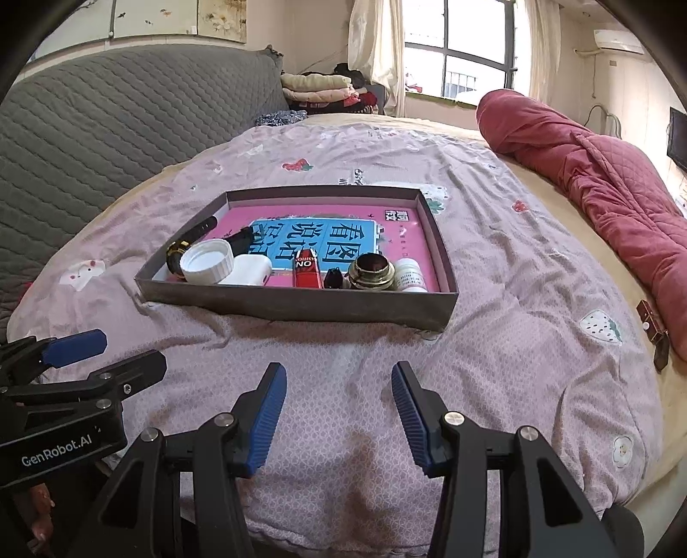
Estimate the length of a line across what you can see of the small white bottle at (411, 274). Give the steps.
Actual span ~ 2.2 cm
Endpoints: (394, 274), (422, 275)
Apparent span = sqrt((422 - 394)**2 + (275 - 274)**2) = 28 px
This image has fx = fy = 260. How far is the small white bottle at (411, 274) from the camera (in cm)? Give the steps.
Depth = focal length * actual span / apparent span = 260 * 2.2 / 28 = 20.4 cm
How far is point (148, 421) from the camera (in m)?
0.143
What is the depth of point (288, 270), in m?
0.252
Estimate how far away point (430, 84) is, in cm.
235.6
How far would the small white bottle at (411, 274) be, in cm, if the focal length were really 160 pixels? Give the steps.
Depth = focal length * actual span / apparent span = 160 * 2.2 / 28 = 12.6 cm
